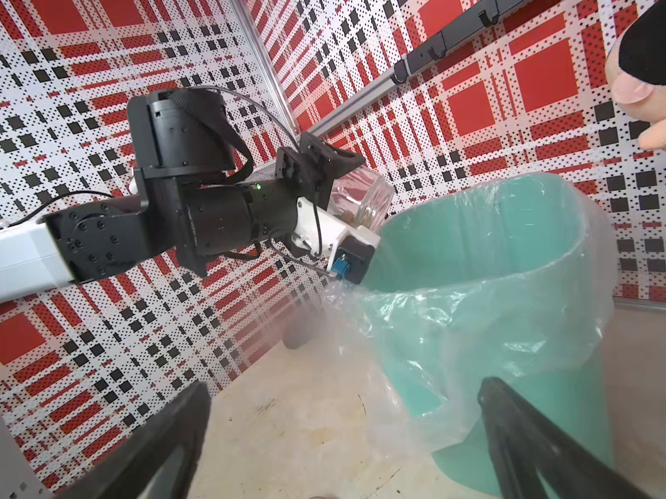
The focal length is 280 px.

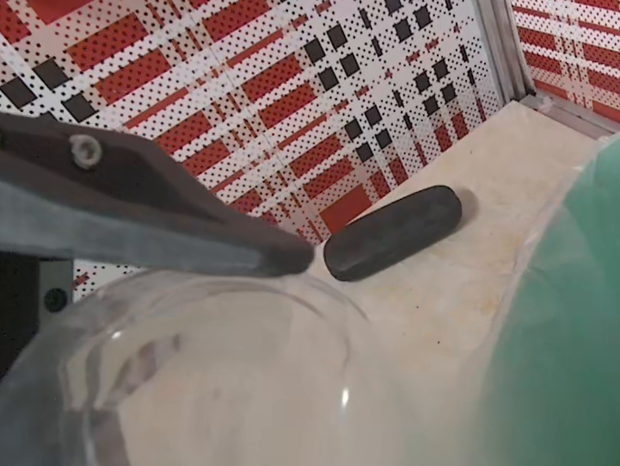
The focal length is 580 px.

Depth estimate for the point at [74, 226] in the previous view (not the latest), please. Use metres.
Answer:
0.218 meters
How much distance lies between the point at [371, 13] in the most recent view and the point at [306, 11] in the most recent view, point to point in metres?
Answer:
0.079 meters
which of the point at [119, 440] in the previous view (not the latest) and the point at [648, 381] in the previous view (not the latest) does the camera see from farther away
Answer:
the point at [119, 440] in the previous view (not the latest)
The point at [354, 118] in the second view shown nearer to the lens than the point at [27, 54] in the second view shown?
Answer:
no
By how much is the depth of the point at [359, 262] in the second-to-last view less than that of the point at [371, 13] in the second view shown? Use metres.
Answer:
0.453 meters
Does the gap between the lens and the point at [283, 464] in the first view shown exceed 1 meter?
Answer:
no
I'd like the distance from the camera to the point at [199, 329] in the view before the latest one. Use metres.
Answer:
0.757 meters
